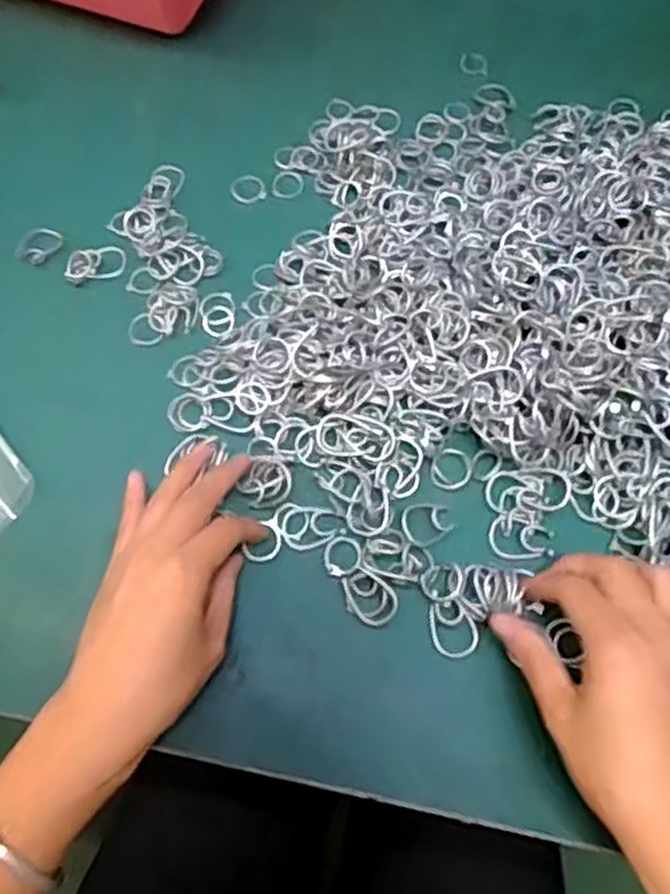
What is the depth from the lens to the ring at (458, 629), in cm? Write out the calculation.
Edge pixels: (459, 611), (458, 660)
Actual size across the line of sight ≈ 2.5 cm
Apparent size = √((459 - 458)² + (660 - 611)²) = 49 px
Focal length ≈ 790 px
Depth = focal length · actual size / apparent size = 790 · 2.5 / 49 = 40.3 cm
